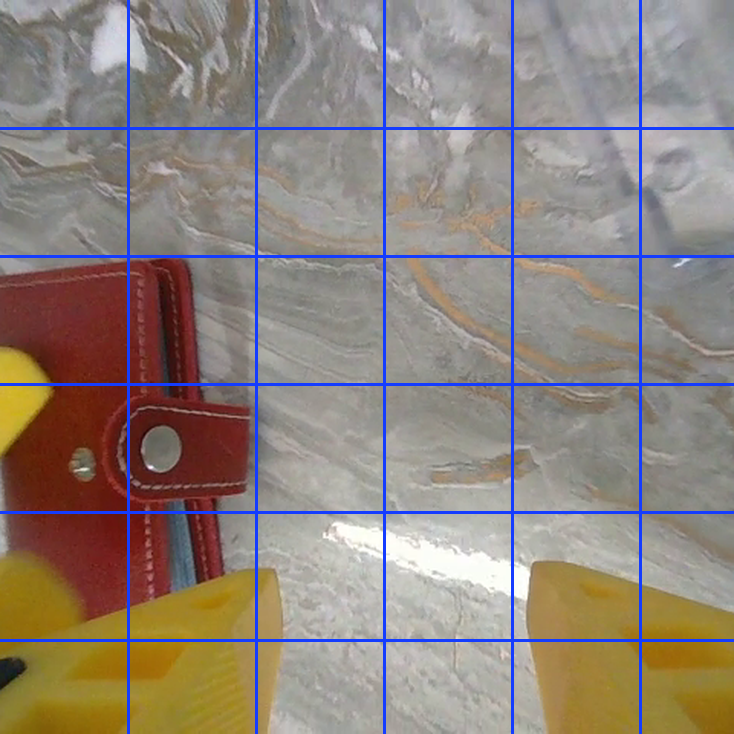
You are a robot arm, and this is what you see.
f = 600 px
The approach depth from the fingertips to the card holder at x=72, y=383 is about 7.3 cm.
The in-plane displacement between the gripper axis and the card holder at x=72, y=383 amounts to 8.8 cm left and 0.0 cm up.
